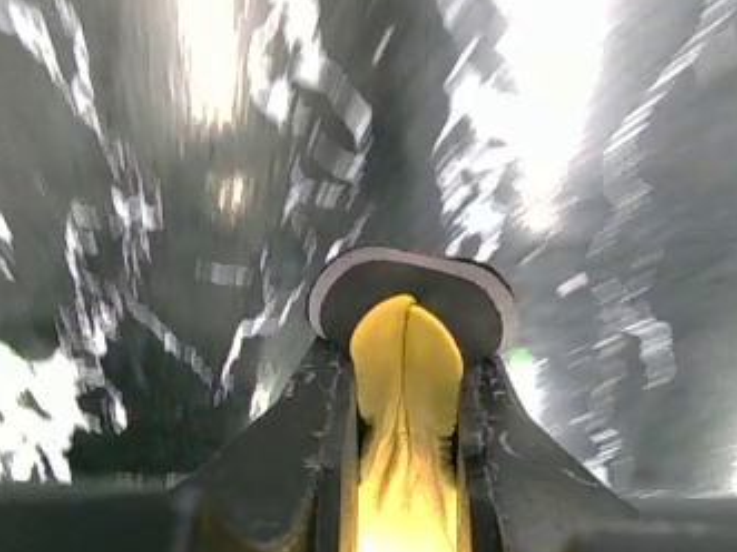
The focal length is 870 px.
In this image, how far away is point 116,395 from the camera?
274 millimetres

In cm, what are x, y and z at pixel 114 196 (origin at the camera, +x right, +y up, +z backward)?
(-6.8, 2.1, -23.6)

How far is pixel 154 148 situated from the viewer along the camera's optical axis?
0.748 ft

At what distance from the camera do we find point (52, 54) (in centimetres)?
21.5

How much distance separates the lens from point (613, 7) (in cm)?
20.4

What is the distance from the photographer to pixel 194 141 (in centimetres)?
22.7

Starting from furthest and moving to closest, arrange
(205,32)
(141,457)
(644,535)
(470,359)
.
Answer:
(141,457)
(205,32)
(470,359)
(644,535)

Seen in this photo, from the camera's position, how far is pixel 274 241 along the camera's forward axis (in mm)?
242

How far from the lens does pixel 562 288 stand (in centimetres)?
24.7

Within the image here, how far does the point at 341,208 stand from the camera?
9.27 inches

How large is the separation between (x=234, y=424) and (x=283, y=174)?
0.090m

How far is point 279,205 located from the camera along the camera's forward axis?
0.236 metres

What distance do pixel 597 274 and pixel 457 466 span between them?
14.2cm

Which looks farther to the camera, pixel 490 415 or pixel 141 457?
pixel 141 457

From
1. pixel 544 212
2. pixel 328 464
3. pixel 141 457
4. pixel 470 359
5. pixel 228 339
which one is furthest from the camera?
pixel 141 457

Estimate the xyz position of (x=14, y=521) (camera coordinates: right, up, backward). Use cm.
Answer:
(-1.4, -1.0, -3.5)

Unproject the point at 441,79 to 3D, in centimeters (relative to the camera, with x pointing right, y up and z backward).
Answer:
(1.8, 4.9, -21.5)

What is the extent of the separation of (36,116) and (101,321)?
0.209 feet

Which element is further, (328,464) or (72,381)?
(72,381)

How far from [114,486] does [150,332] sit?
6.6 centimetres

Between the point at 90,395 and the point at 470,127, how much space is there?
14.4 cm

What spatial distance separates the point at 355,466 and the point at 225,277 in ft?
0.438
